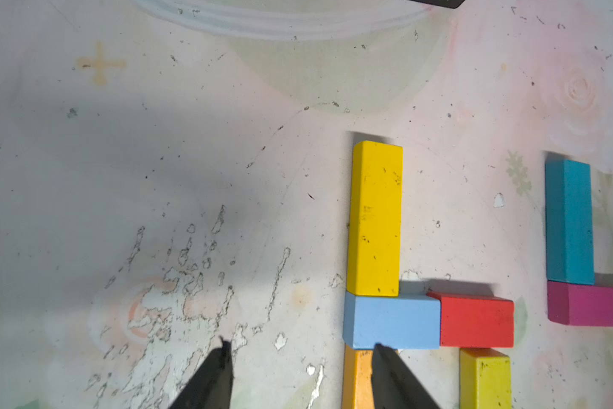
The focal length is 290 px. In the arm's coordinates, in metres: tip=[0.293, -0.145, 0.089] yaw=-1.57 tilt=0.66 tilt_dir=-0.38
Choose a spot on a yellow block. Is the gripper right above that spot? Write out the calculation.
Yellow block: pixel (373, 267)
Spot straight below the gripper: (266, 291)
Error right in the picture ~ 0.063 m
Error up in the picture ~ 0.012 m
Picture right, in the arm's axes = (cos(yaw), sin(yaw)) = (cos(-1.57), sin(-1.57)) = (0.001, -1.000)
Picture up, in the arm's axes = (-sin(yaw), cos(yaw)) = (1.000, 0.001)
Move = error right * picture right + error up * picture up = 0.063 * (0.001, -1.000) + 0.012 * (1.000, 0.001) = (0.012, -0.063) m
New position = tip + move = (0.293, -0.145) + (0.012, -0.063) = (0.305, -0.208) m
Length of the move = sqrt(0.012**2 + (-0.063)**2) = 0.064 m
Lined up (within 0.02 m)? 0.064 >= 0.02, so no
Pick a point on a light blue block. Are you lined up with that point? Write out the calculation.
Light blue block: pixel (398, 322)
Spot straight below the gripper: (266, 291)
Error right in the picture ~ 0.080 m
Error up in the picture ~ -0.019 m
Picture right, in the arm's axes = (cos(yaw), sin(yaw)) = (cos(-1.57), sin(-1.57)) = (0.001, -1.000)
Picture up, in the arm's axes = (-sin(yaw), cos(yaw)) = (1.000, 0.001)
Move = error right * picture right + error up * picture up = 0.080 * (0.001, -1.000) + (-0.019) * (1.000, 0.001) = (-0.019, -0.080) m
New position = tip + move = (0.293, -0.145) + (-0.019, -0.080) = (0.274, -0.225) m
Length of the move = sqrt((-0.019)**2 + (-0.080)**2) = 0.082 m
Lined up (within 0.02 m)? 0.082 >= 0.02, so no
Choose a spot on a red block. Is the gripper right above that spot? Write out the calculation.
Red block: pixel (475, 318)
Spot straight below the gripper: (266, 291)
Error right in the picture ~ 0.138 m
Error up in the picture ~ -0.021 m
Picture right, in the arm's axes = (cos(yaw), sin(yaw)) = (cos(-1.57), sin(-1.57)) = (0.001, -1.000)
Picture up, in the arm's axes = (-sin(yaw), cos(yaw)) = (1.000, 0.001)
Move = error right * picture right + error up * picture up = 0.138 * (0.001, -1.000) + (-0.021) * (1.000, 0.001) = (-0.021, -0.138) m
New position = tip + move = (0.293, -0.145) + (-0.021, -0.138) = (0.272, -0.283) m
Length of the move = sqrt((-0.021)**2 + (-0.138)**2) = 0.140 m
Lined up (within 0.02 m)? 0.140 >= 0.02, so no
